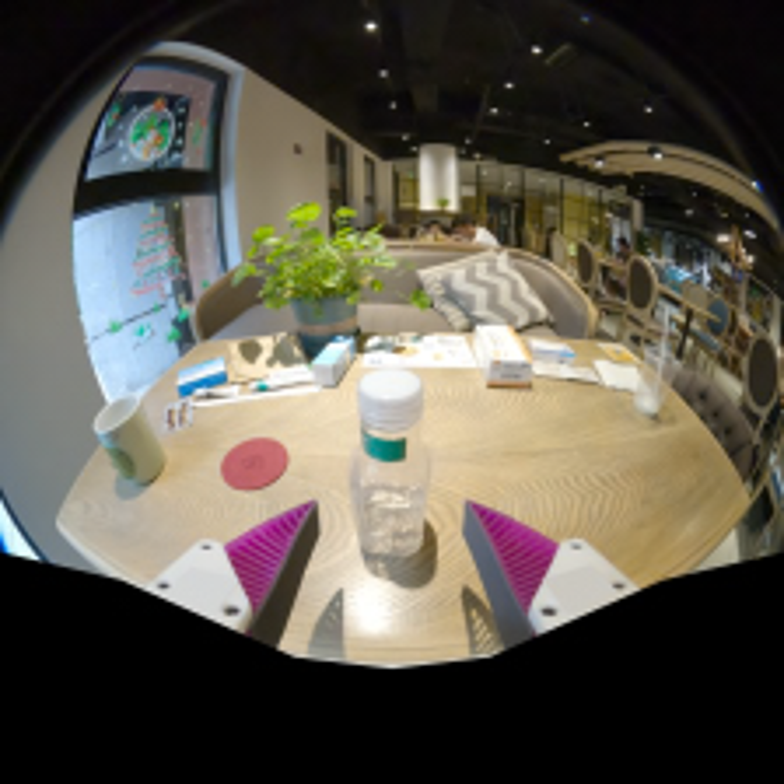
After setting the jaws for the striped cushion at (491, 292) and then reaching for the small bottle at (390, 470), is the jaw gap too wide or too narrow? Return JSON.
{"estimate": "too wide"}
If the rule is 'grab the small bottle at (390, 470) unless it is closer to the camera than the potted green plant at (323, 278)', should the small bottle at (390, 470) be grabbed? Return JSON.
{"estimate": "no"}
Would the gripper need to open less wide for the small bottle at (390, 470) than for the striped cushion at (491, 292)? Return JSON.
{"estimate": "yes"}
